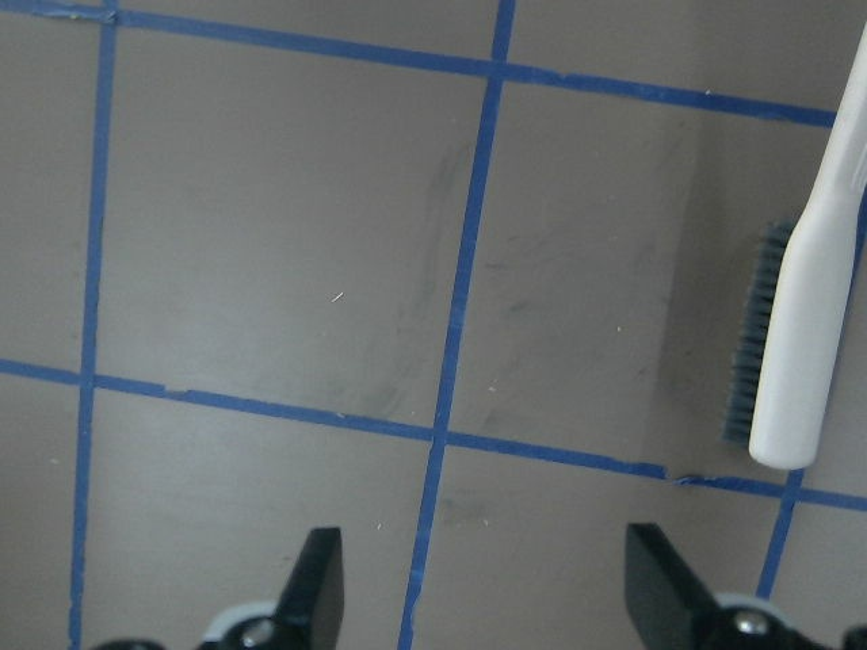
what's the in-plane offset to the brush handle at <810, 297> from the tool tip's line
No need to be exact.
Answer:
right by 0.19 m, up by 0.06 m
